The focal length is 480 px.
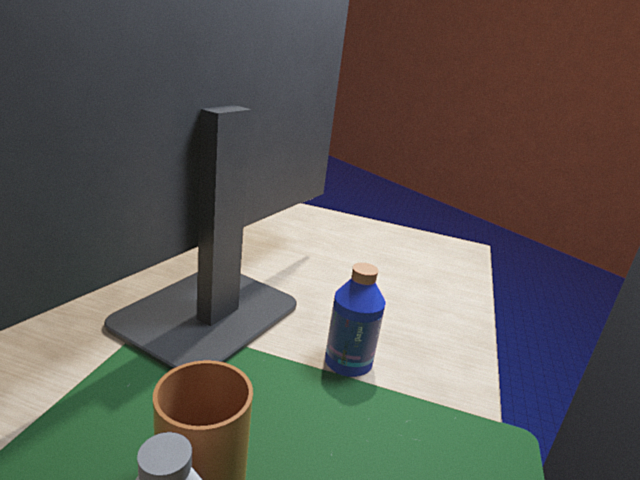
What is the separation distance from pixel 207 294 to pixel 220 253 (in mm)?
57

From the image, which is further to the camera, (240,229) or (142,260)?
(240,229)

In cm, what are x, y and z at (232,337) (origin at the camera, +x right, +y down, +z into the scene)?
(-10.9, 12.2, 59.8)

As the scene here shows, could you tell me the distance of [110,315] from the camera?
608 mm

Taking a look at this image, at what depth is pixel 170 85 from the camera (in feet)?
1.544

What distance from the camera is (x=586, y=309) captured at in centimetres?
253.1

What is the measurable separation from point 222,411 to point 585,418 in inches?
34.57

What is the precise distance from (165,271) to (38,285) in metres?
0.331

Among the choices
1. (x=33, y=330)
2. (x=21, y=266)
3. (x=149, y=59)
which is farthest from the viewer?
(x=33, y=330)

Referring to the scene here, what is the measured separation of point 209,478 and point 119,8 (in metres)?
0.387

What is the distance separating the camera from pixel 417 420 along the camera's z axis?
0.521 metres

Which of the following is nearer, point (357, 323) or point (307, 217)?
point (357, 323)

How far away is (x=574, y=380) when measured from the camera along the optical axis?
6.426ft

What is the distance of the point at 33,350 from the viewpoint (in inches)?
21.56

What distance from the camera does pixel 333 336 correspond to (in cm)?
56.6

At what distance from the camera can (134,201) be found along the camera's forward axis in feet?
1.565

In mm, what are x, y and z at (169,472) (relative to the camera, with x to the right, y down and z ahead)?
(-84, 130, 267)

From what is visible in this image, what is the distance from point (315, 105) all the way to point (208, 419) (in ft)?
1.539

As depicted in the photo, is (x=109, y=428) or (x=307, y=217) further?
(x=307, y=217)

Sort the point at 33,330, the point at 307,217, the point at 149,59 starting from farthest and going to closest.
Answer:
the point at 307,217, the point at 33,330, the point at 149,59

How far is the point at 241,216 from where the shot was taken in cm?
59.5

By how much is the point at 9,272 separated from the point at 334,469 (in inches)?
13.10

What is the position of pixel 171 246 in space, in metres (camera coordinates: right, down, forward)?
(-0.169, 0.007, 0.543)
